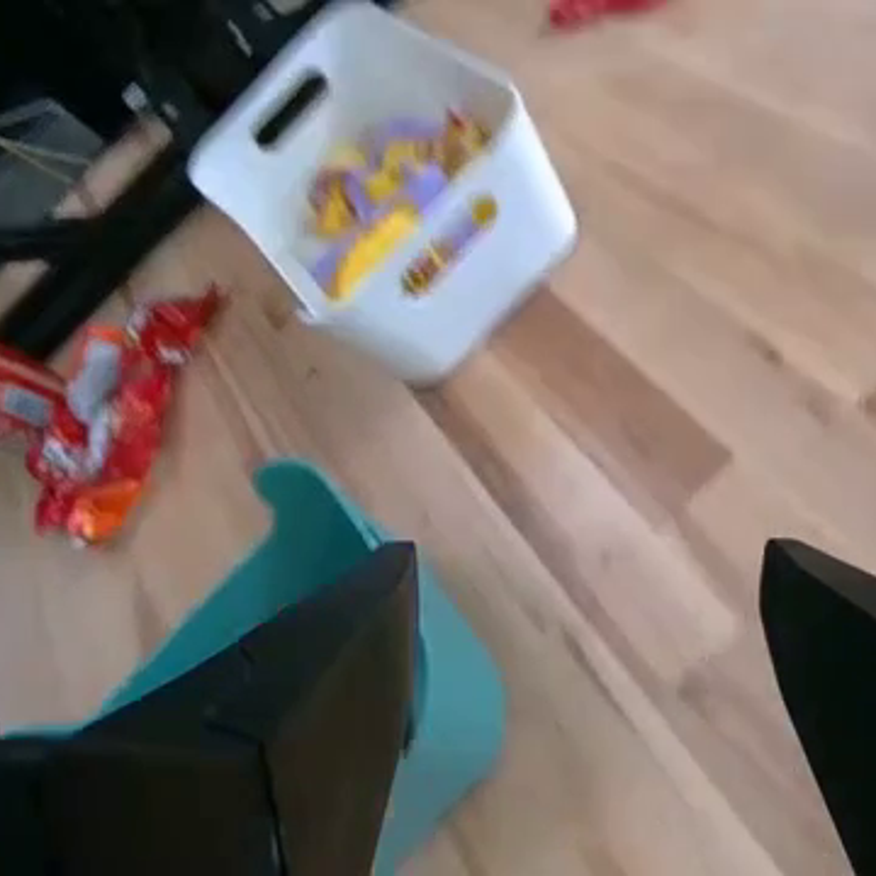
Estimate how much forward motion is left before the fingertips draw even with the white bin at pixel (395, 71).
397 mm
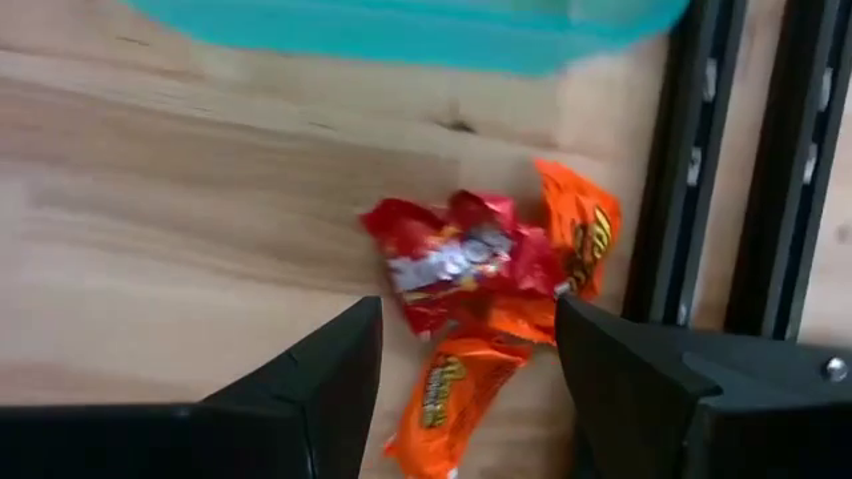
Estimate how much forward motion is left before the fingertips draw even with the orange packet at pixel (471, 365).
56 mm
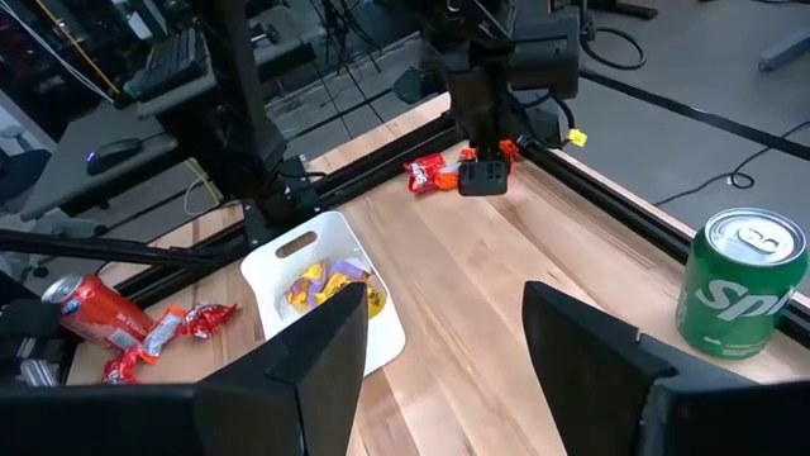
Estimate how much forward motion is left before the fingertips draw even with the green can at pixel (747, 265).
149 mm
